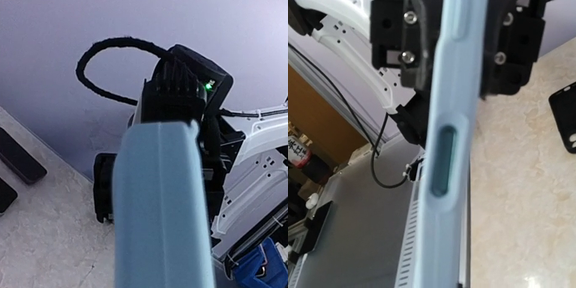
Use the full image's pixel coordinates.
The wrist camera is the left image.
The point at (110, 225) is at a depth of 60 cm.
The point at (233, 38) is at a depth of 64 cm.
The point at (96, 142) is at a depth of 75 cm.
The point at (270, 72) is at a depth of 66 cm.
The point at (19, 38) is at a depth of 68 cm.
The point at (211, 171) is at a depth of 22 cm.
